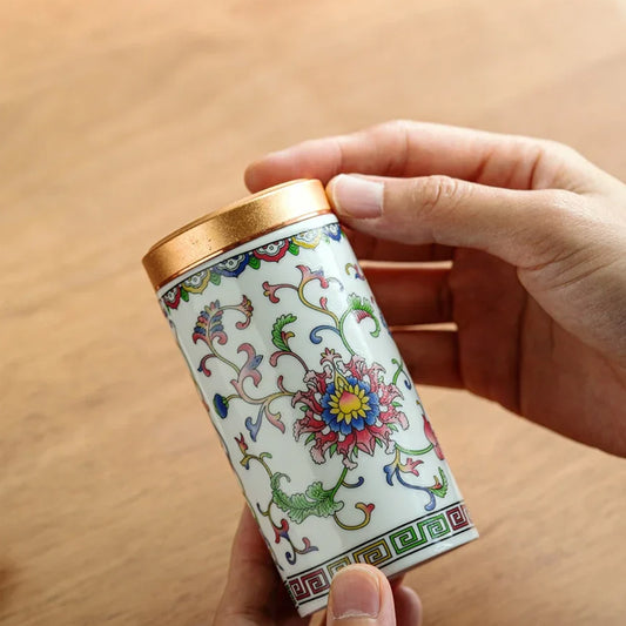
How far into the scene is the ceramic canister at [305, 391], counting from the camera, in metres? 0.296 metres
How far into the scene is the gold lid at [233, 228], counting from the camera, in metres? 0.295 metres
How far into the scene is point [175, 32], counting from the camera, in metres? 0.405 metres
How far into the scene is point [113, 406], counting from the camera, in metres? 0.372 metres
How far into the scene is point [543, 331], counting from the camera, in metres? 0.364 metres
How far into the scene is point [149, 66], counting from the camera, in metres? 0.400 metres
